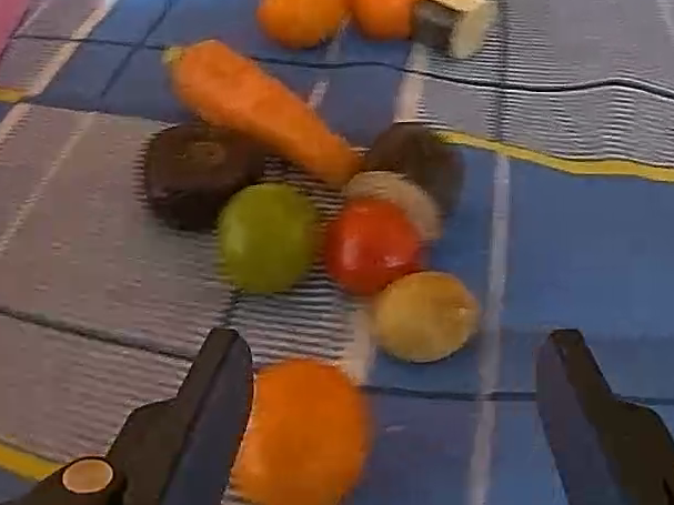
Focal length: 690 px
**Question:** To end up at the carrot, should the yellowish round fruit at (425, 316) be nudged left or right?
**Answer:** left

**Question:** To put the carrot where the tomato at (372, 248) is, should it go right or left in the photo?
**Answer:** right

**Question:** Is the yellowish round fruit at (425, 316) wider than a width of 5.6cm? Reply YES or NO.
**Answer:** NO

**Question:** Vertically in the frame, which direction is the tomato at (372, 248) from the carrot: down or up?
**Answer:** down

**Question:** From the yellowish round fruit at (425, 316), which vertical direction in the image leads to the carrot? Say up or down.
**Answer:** up

